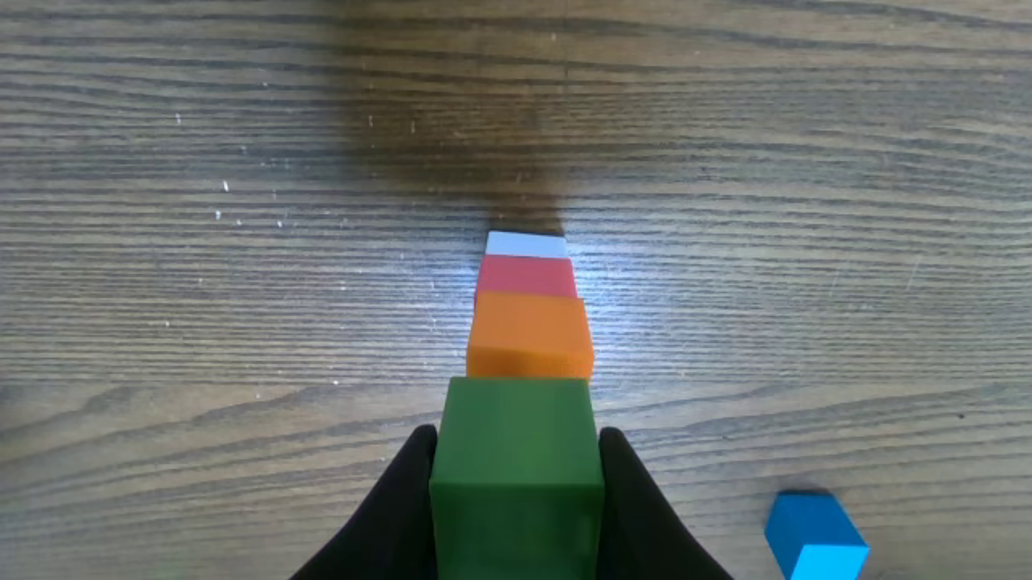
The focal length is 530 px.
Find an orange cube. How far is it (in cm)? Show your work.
Position in the image: (532, 332)
Endpoints: (472, 334), (589, 335)
Size in the image = sqrt((589 - 472)^2 + (335 - 334)^2) = 117 px
True size: about 2.6 cm
Depth = focal length * true size / size in the image = 530 * 2.6 / 117 = 11.8 cm
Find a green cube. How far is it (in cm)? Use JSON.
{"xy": [518, 488], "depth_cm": 8.0}
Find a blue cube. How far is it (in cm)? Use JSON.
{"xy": [818, 546], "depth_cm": 20.4}
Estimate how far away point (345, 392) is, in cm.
20.8
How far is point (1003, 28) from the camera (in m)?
0.15
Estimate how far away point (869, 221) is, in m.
0.17
